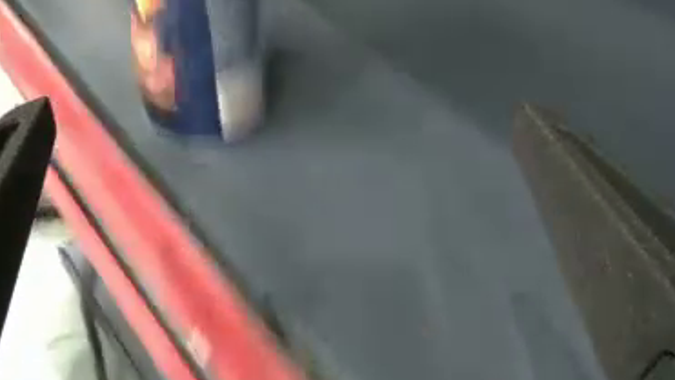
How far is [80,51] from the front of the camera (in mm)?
339

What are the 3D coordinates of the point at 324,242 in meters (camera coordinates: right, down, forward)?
(-0.007, 0.023, 0.270)

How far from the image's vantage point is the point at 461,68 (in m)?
0.349

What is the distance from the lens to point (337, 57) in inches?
13.76

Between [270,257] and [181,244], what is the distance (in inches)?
1.62

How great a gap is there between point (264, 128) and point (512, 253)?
13.3 centimetres

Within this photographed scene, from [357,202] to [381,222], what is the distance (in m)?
0.015

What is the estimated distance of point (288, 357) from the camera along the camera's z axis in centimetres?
23.8

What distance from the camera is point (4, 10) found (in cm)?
36.1

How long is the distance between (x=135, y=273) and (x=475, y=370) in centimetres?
15.3

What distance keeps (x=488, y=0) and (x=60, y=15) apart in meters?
0.275

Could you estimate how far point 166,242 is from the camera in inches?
10.46

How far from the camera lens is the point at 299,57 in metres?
0.347

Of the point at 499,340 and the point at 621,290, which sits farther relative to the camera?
the point at 499,340

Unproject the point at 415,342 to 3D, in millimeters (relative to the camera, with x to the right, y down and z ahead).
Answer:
(29, 59, 245)

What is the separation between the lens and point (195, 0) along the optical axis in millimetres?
239

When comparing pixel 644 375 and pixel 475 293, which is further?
pixel 475 293

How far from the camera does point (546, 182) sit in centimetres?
11.5

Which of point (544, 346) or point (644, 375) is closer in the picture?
point (644, 375)

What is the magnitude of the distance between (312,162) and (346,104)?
47 mm

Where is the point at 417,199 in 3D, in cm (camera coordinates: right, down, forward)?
(3.6, 0.4, 28.9)
